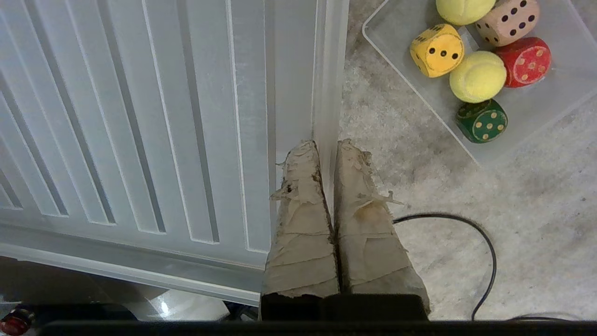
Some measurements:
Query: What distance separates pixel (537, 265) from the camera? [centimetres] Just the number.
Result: 59.2
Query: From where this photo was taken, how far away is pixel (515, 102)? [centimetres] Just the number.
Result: 40.5
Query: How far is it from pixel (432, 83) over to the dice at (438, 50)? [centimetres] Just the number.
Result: 7.5
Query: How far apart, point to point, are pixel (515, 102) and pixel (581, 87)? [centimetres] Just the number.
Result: 7.1
